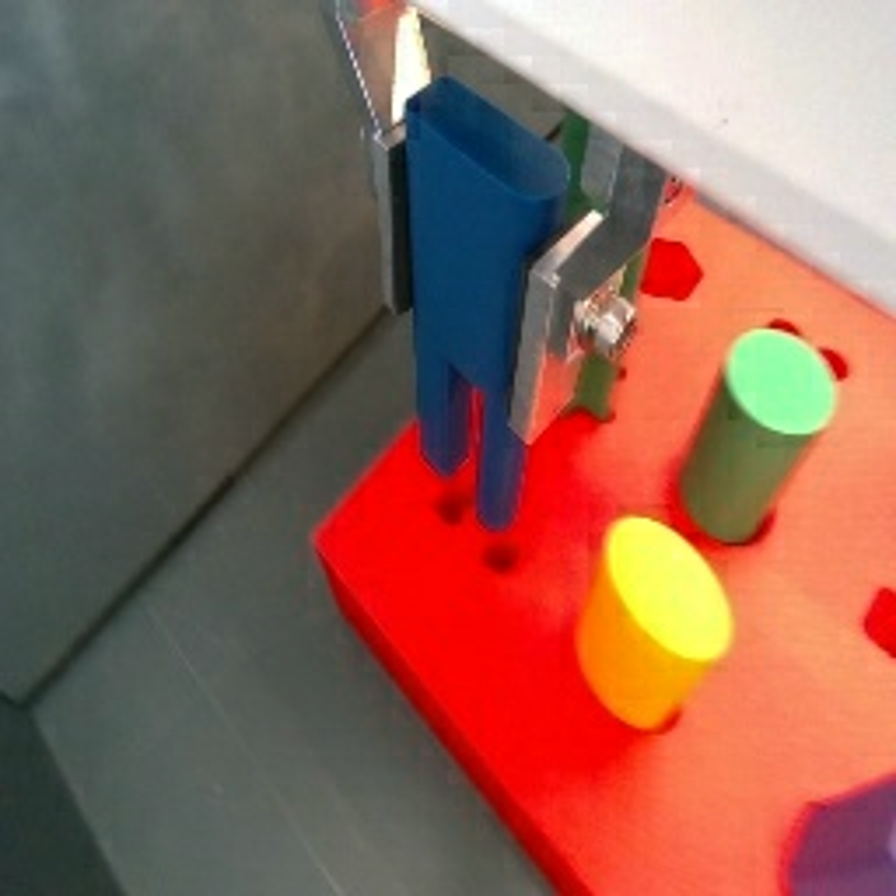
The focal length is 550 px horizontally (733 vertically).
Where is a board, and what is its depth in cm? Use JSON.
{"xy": [439, 631], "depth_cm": 19.2}
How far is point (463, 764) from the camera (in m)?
0.210
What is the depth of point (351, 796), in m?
0.215
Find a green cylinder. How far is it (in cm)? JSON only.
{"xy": [754, 428], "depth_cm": 16.5}
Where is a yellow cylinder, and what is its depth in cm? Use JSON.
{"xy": [656, 617], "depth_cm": 13.8}
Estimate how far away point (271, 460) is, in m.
0.289
